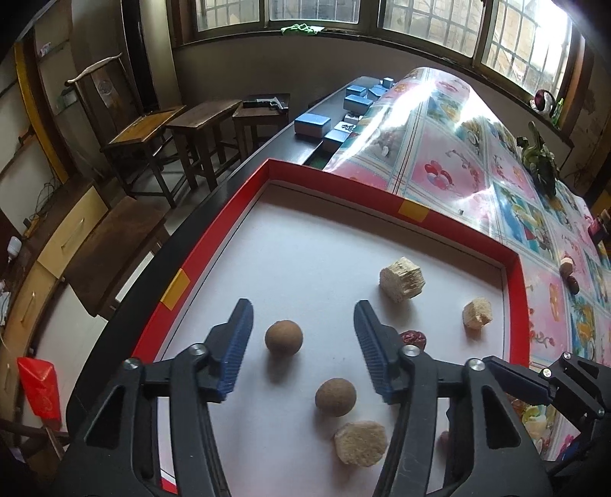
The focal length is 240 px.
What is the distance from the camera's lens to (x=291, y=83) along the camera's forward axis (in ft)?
3.730

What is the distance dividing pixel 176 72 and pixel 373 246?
1.943m

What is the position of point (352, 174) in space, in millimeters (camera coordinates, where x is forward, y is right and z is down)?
(228, 51, -77)

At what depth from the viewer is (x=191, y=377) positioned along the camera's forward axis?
64mm

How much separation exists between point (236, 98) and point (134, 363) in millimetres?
1679

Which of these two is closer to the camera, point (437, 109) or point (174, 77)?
point (437, 109)

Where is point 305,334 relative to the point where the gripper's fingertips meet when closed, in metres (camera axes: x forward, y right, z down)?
(0.012, 0.002, 0.019)

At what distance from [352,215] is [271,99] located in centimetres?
112.2

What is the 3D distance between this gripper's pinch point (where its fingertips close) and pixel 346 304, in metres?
0.039

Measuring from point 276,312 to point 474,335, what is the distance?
0.158 m

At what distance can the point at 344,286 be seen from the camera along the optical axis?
0.534 ft

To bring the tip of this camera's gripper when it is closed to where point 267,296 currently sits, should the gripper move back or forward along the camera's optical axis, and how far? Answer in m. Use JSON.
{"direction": "forward", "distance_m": 0.026}

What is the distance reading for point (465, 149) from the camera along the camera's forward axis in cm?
27.5

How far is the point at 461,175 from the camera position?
0.846 feet

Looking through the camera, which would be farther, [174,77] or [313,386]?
[174,77]

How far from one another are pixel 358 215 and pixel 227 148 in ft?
5.103

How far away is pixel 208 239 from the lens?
0.500ft

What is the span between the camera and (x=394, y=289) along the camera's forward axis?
149mm

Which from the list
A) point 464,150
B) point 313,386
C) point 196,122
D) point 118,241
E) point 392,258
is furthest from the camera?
point 196,122

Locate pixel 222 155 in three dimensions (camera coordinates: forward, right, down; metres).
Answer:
(1.393, -0.525, -0.621)

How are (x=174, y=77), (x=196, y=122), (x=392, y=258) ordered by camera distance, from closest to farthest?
(x=392, y=258) < (x=196, y=122) < (x=174, y=77)

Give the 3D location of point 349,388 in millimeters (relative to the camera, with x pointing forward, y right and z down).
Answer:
(108, 25, 73)

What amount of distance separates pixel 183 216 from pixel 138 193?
0.462 metres

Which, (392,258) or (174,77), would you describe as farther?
(174,77)

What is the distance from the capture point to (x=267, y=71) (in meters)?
1.110

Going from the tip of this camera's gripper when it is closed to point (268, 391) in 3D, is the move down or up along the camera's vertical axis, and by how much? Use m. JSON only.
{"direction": "down", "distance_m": 0.050}

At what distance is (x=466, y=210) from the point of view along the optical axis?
0.233 metres
